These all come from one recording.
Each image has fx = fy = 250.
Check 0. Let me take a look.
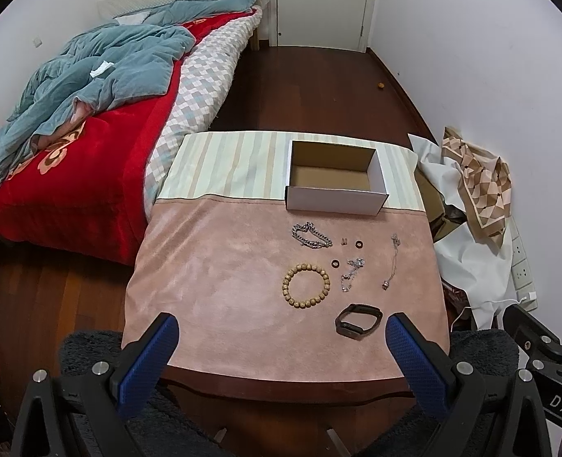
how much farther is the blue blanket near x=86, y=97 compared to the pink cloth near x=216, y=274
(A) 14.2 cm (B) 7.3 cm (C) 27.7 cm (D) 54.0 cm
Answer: A
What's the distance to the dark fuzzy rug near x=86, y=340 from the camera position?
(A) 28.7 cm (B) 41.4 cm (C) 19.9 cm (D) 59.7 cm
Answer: A
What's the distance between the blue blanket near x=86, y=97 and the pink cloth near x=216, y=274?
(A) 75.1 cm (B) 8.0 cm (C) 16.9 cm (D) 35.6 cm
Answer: A
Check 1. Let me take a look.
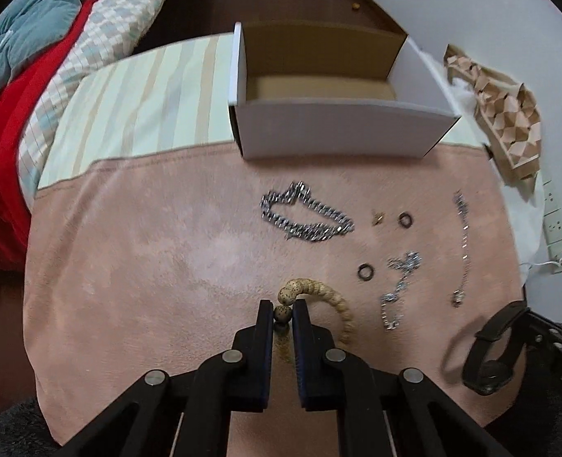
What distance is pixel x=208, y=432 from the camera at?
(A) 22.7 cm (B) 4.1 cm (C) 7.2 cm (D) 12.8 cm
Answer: B
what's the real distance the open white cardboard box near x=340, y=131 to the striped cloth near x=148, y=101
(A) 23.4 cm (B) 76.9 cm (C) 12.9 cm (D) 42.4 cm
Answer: A
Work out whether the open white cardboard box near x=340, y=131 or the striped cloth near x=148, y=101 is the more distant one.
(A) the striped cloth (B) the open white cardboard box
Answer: A
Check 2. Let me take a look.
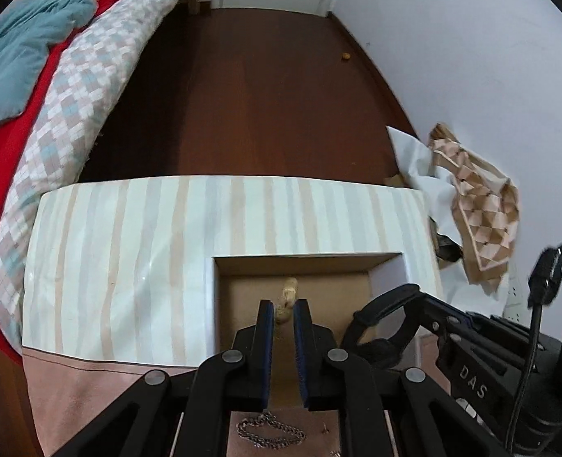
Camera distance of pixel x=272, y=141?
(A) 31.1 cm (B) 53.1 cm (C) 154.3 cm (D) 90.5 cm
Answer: D
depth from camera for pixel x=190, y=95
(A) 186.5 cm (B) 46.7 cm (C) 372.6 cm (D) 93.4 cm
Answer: D
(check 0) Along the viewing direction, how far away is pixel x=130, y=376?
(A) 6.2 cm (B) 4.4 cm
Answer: A
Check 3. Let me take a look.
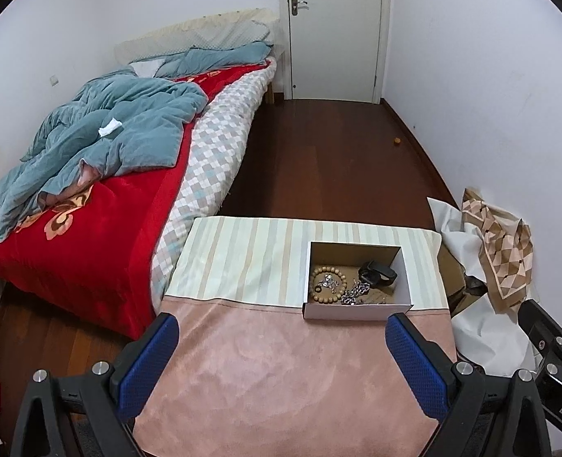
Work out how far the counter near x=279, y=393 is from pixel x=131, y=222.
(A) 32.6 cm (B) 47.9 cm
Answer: B
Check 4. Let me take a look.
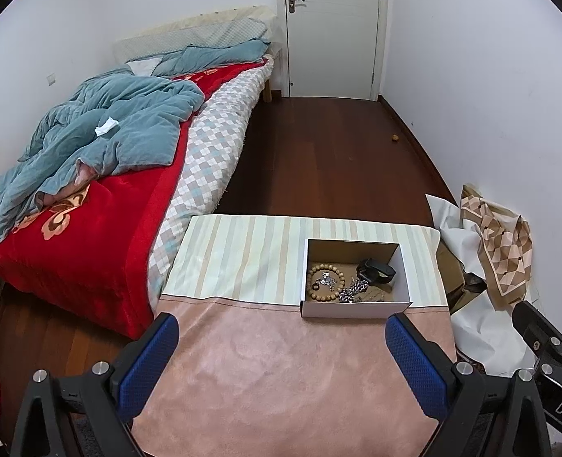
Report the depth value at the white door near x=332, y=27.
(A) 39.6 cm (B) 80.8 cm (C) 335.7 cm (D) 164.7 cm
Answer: D
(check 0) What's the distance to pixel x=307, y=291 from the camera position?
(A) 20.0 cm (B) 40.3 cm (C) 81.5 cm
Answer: B
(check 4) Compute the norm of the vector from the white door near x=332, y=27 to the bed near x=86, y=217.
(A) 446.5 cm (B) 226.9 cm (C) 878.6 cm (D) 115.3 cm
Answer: B
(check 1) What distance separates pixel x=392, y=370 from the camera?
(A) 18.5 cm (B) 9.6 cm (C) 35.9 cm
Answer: A
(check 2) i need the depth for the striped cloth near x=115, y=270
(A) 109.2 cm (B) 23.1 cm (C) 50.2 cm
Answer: B
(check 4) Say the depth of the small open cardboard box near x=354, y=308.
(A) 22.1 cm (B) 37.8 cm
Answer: B
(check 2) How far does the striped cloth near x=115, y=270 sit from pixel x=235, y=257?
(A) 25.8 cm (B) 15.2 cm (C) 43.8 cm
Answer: B
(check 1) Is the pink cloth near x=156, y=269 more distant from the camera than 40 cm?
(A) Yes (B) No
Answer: B
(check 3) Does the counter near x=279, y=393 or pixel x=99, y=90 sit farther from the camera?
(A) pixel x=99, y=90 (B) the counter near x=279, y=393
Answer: A
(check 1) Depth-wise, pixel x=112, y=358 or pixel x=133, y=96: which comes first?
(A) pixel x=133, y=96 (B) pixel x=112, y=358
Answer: B
